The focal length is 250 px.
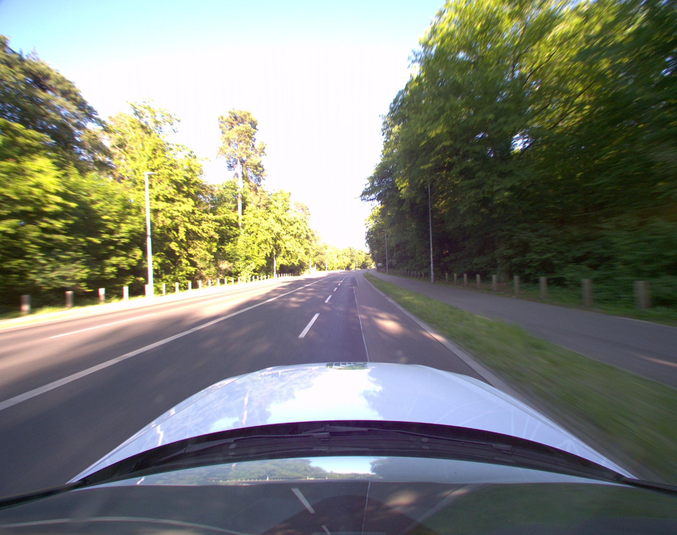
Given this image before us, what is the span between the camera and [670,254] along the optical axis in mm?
6922

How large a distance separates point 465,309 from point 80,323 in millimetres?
12089

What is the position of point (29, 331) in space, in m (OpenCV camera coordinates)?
(-8.56, 1.75, 6.90)

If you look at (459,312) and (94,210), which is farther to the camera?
(94,210)

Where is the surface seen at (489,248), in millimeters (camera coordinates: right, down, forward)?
(11706, -1415, 20314)

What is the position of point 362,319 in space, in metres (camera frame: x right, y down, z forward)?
(0.58, 1.59, 7.66)

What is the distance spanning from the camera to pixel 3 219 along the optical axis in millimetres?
11666

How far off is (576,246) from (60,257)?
25220 mm

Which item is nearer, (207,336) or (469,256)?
(207,336)

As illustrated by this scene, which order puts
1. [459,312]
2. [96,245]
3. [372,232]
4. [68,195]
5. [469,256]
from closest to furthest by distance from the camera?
[459,312] < [68,195] < [96,245] < [469,256] < [372,232]

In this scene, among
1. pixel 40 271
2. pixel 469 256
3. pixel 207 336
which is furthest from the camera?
pixel 469 256

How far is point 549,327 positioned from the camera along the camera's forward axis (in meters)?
5.86

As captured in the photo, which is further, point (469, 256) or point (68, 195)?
point (469, 256)

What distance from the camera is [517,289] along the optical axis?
12932mm

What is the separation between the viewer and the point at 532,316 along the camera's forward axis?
7.06m

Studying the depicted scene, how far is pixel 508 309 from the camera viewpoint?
27.0 ft

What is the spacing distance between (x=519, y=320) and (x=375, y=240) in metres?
64.7

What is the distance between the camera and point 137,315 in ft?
29.9

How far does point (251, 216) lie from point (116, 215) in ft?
67.2

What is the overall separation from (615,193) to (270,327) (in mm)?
17714

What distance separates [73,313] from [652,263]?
70.5ft

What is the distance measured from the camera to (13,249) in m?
11.2

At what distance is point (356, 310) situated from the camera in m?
9.22
